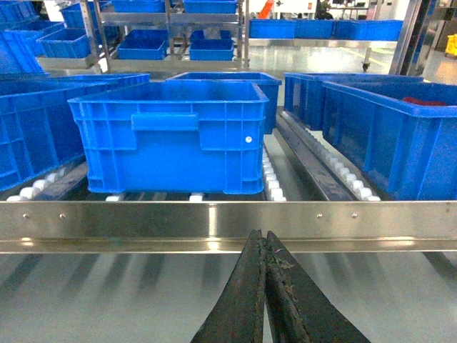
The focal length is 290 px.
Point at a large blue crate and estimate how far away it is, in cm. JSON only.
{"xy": [170, 136], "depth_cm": 45.7}
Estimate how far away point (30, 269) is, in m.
0.79
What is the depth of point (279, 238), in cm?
46.5
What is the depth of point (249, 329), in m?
0.06
